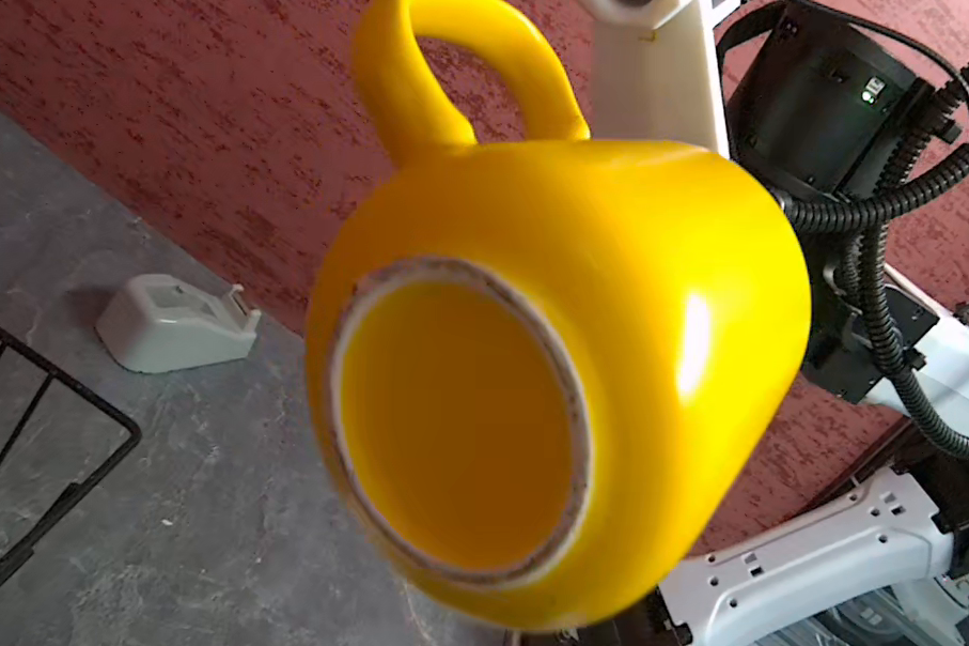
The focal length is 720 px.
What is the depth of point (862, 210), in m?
0.282
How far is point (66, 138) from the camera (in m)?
0.737
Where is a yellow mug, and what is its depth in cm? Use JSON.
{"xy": [561, 300], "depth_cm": 10.3}
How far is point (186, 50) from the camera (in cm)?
69.7
